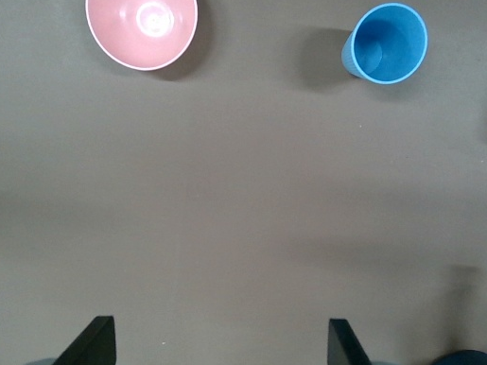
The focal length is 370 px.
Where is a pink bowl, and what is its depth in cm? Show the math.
Location: (140, 7)
Opposite edges: (87, 17), (197, 17)
Size in the image = 197 - 87 = 110 px
Actual size ~ 13.2 cm
Depth = focal length * actual size / size in the image = 370 * 13.2 / 110 = 44.4 cm
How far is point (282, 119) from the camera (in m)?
0.520
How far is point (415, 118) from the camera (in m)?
0.517
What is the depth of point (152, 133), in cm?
52.9
